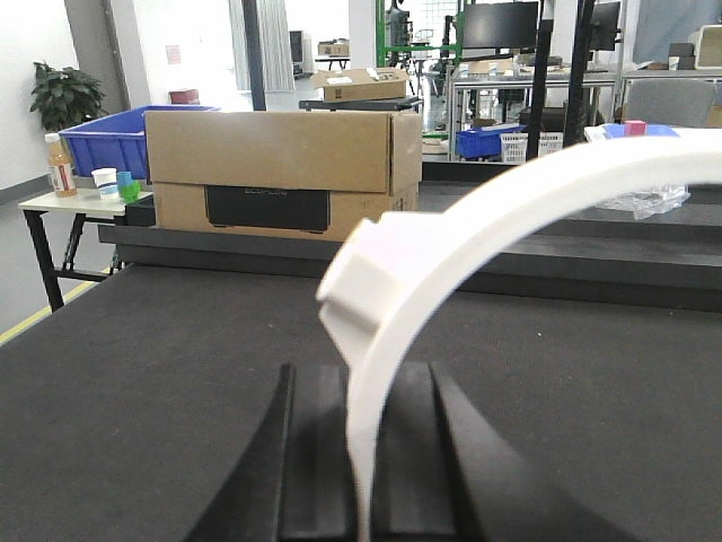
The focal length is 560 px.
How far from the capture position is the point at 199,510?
53.7cm

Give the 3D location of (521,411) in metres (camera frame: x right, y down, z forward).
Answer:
(0.190, 0.182, 0.653)

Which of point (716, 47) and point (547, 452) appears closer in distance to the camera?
point (547, 452)

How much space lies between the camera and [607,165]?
0.277 feet

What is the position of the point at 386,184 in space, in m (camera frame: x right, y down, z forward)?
(0.047, -0.115, 0.924)

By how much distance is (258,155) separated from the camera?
96.8cm

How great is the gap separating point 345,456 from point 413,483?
1.1 cm

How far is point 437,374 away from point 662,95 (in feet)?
9.413

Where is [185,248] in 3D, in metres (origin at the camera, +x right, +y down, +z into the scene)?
(-0.320, -0.010, 1.045)

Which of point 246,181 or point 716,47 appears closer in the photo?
point 246,181

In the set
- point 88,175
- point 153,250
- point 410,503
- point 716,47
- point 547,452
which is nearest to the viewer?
point 410,503

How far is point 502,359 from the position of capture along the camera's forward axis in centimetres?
74.9

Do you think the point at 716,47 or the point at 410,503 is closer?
the point at 410,503

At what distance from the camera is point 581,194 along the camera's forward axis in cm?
8.4

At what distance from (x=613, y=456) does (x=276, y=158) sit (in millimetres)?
666

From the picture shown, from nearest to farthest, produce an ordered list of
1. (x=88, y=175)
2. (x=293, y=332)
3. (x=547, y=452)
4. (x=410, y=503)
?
(x=410, y=503) → (x=547, y=452) → (x=293, y=332) → (x=88, y=175)

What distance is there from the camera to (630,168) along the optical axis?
84mm

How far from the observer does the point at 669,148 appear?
85 mm

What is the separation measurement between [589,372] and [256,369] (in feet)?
1.413

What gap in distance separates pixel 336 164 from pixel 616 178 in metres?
0.865

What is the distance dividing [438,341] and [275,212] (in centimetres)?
38.3

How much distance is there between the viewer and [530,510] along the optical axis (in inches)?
2.60

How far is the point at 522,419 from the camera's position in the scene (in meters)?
0.639
